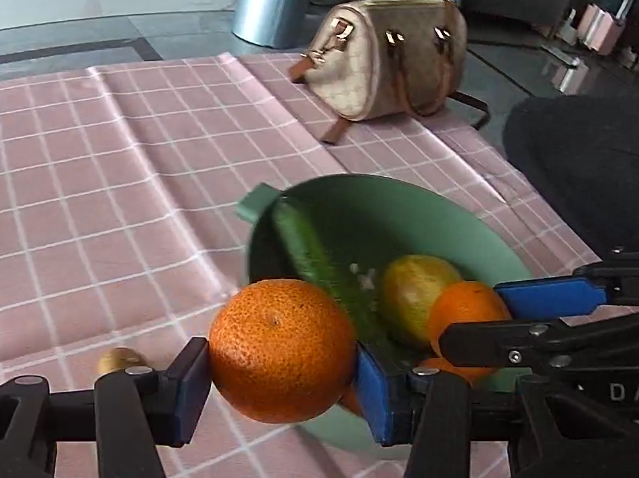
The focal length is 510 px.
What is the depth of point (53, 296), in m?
0.298
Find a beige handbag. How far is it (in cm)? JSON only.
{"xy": [379, 58], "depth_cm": 49.5}
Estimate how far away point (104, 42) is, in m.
1.406
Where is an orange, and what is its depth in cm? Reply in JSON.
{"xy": [282, 341], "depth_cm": 13.0}
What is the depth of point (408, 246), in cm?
36.2
